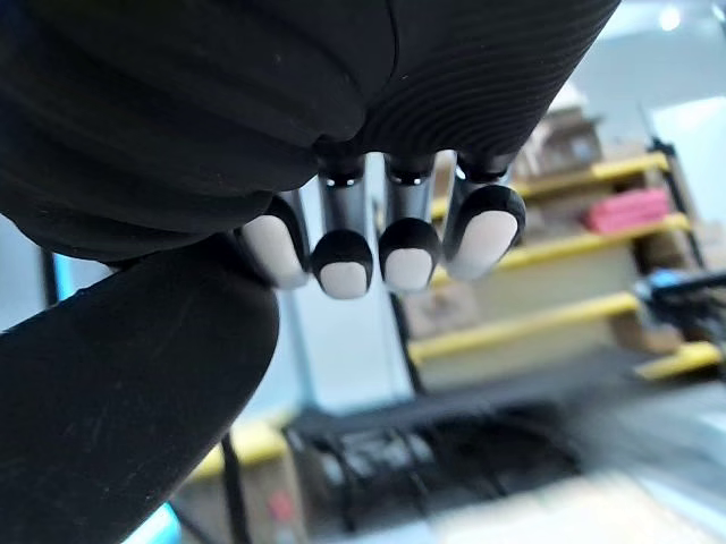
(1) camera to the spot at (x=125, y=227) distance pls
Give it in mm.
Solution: Somewhere near 81 millimeters.
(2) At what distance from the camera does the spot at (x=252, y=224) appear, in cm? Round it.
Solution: It's roughly 10 centimeters from the lens.
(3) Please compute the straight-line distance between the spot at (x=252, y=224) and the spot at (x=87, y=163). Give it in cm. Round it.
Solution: Roughly 4 centimeters in a straight line.
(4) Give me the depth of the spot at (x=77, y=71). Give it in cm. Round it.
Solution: Roughly 5 centimeters from the viewpoint.
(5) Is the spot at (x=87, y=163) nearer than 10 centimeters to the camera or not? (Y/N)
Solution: Y
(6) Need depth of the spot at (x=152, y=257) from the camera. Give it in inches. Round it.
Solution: 4 inches from the camera.
